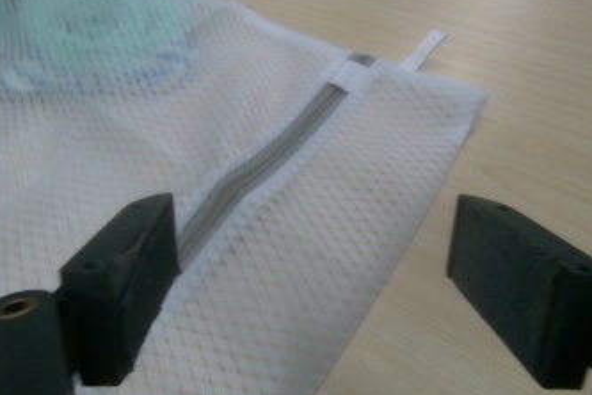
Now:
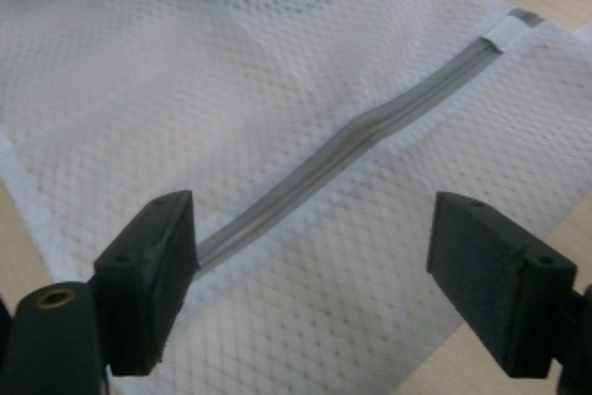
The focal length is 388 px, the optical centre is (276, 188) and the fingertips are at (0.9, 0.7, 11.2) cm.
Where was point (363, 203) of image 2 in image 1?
[238, 256]
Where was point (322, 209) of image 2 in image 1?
[203, 270]
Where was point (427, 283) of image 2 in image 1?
[305, 316]
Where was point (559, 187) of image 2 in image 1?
[410, 199]
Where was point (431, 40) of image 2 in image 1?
[285, 94]
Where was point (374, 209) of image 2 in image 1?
[248, 259]
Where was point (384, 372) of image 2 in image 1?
out of view
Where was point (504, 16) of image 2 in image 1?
[343, 62]
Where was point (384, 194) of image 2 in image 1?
[255, 243]
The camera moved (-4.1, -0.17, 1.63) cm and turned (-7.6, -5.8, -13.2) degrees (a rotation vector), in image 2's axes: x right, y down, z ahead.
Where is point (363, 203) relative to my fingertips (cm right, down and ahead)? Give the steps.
Match in image 1: (238, 256)
Lens distortion: small
With the camera's turn undone = (238, 256) rotated by (7.6, 5.8, 13.2) degrees = (269, 198)
Disparity in x = 269 - 363 = -94 px
Pixels from centre = 269 - 276 = -7 px
Depth = (focal length * move right - pixels from centre * move ahead) / disparity = (388 * (-4.1) - (-7) * 1.63) / (-94) = (-1590.8 - (-11.41)) / (-94) = -1579.39 / (-94) = 16.8 cm
Right of the camera = (x - centre x) * depth / focal length = (363 - 276) * 16.8 / 388 = 3.8 cm
Down from the camera = (y - centre y) * depth / focal length = (203 - 188) * 16.8 / 388 = 0.6 cm
From the fingertips = (right, down, depth) - fingertips = (3.8, 0.6, 16.8) - (0.9, 0.7, 11.2) = (2.9, -0.1, 5.6) cm
Between the fingers? no
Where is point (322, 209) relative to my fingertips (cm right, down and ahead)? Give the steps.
Match in image 1: (203, 270)
Lens distortion: small
With the camera's turn undone = (203, 270) rotated by (7.6, 5.8, 13.2) degrees = (233, 203)
Disparity in x = 233 - 322 = -89 px
Pixels from centre = 233 - 276 = -43 px
Depth = (focal length * move right - pixels from centre * move ahead) / disparity = (388 * (-4.1) - (-43) * 1.63) / (-89) = (-1590.8 - (-70.09)) / (-89) = -1520.71 / (-89) = 17.1 cm
Right of the camera = (x - centre x) * depth / focal length = (322 - 276) * 17.1 / 388 = 2.0 cm
Down from the camera = (y - centre y) * depth / focal length = (209 - 188) * 17.1 / 388 = 0.9 cm
From the fingertips = (right, down, depth) - fingertips = (2.0, 0.9, 17.1) - (0.9, 0.7, 11.2) = (1.1, 0.2, 5.9) cm
Between the fingers? no
